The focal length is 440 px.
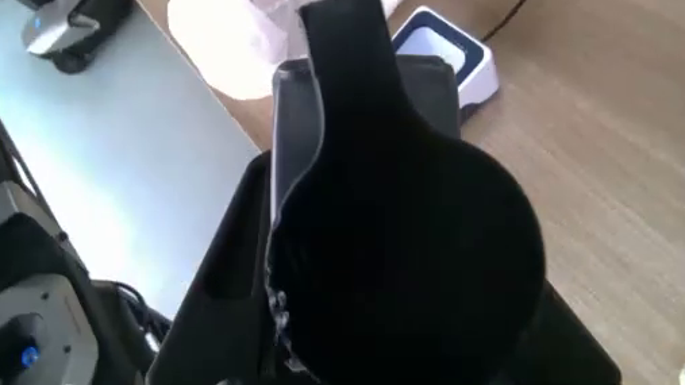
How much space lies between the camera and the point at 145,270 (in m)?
1.384

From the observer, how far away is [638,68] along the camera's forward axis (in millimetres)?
397

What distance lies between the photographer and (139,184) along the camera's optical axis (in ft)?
4.950

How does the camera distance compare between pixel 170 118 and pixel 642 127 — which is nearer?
pixel 642 127

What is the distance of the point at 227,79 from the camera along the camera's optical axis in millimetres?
464

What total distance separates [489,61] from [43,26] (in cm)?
188.5

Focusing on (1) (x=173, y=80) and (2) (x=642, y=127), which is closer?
(2) (x=642, y=127)

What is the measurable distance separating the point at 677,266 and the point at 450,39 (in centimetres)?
25.3

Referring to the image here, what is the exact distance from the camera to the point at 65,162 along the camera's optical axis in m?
1.672

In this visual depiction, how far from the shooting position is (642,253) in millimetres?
351

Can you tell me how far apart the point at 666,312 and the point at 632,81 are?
0.192 meters

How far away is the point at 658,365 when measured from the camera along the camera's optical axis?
326 millimetres

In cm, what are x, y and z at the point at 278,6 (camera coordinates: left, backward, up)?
(8.1, -55.1, 23.7)

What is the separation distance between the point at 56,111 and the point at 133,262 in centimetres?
88.7

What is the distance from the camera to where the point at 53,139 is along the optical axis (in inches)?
68.66

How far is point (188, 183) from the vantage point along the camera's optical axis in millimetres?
1438

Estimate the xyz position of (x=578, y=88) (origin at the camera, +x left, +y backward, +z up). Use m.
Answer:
(-0.210, -0.408, 0.093)

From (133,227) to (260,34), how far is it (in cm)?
115.4

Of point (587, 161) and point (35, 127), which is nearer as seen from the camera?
point (587, 161)

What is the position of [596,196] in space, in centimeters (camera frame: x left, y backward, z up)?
(-20.6, -37.5, -0.3)

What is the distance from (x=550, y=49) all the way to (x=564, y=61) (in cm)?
1.8
